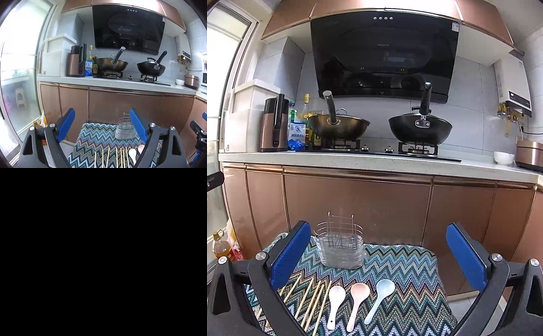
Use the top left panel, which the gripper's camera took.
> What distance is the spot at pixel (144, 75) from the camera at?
Looks like 77.7 centimetres.
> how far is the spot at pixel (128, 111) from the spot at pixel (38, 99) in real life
About 100.2 centimetres apart.
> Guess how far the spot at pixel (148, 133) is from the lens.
6.1 centimetres.
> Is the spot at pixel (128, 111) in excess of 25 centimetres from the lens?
Yep
